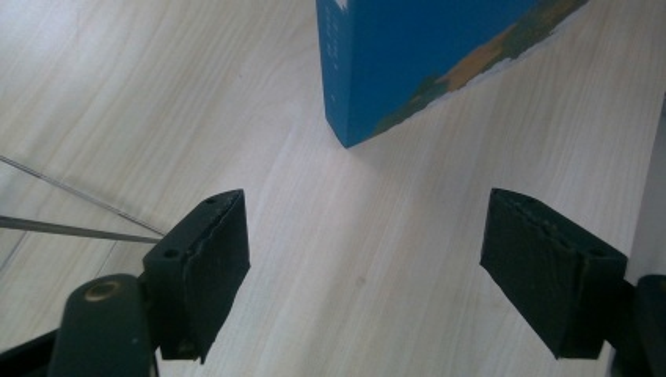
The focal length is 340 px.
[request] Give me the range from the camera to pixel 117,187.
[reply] From the viewpoint of this photo, pixel 117,187 is 22.2 cm away.
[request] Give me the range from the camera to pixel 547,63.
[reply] From the viewpoint of this photo, pixel 547,63 is 24.6 cm away.
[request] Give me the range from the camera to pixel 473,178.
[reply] From the viewpoint of this photo, pixel 473,178 is 22.5 cm away.
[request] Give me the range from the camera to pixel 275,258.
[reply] From the viewpoint of this photo, pixel 275,258 is 21.2 cm away.
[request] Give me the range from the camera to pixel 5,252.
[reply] From the viewpoint of this photo, pixel 5,252 is 21.3 cm away.
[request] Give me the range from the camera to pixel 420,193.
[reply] From the viewpoint of this photo, pixel 420,193 is 22.2 cm away.
